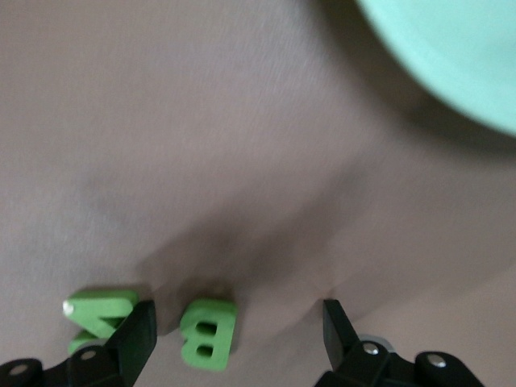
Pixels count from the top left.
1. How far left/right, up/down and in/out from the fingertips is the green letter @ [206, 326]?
Left by 15 mm, then down by 1 mm, then back by 15 mm.
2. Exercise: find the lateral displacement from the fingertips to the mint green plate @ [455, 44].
Right by 86 mm.
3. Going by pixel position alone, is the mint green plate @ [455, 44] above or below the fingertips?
Above.
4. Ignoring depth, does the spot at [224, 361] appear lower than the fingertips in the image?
Yes.
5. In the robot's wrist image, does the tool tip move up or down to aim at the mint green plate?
Up.
